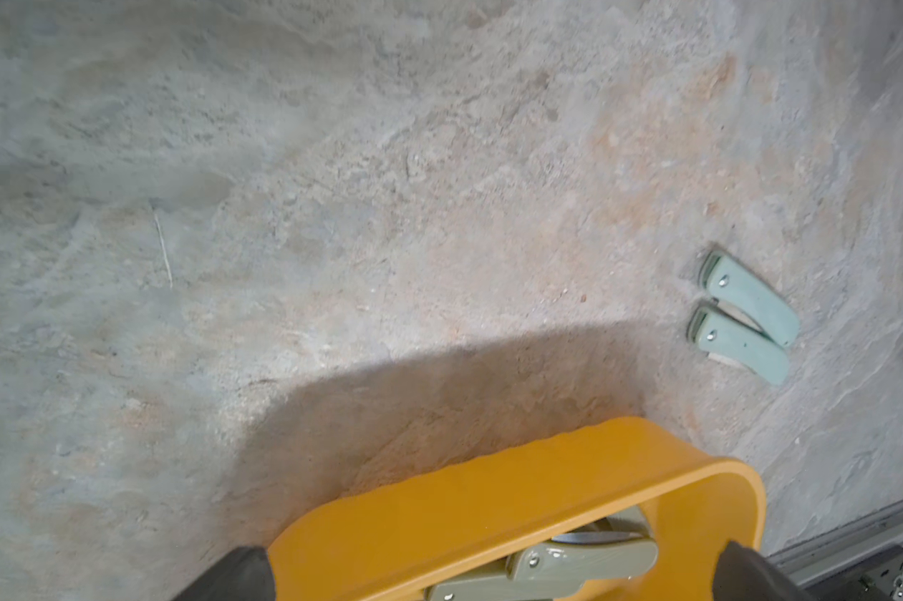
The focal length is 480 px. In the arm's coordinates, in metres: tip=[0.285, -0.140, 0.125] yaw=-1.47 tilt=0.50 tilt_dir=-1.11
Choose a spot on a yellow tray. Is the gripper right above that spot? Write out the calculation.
Yellow tray: pixel (359, 559)
Where the gripper would land: (365, 348)
Offset right in the image ≈ -0.016 m
Offset up in the image ≈ -0.051 m
Image right, in the arm's axes = (cos(yaw), sin(yaw)) = (cos(-1.47), sin(-1.47)) = (0.101, -0.995)
Image up, in the arm's axes = (-sin(yaw), cos(yaw)) = (0.995, 0.101)
Move = offset right * image right + offset up * image up = -0.016 * (0.101, -0.995) + (-0.051) * (0.995, 0.101) = (-0.052, 0.011) m
Target = tip + move = (0.285, -0.140) + (-0.052, 0.011) = (0.233, -0.129) m
Distance to move = sqrt((-0.052)^2 + 0.011^2) = 0.053 m
Lined up (within 0.02 m)? 0.053 >= 0.02, so no
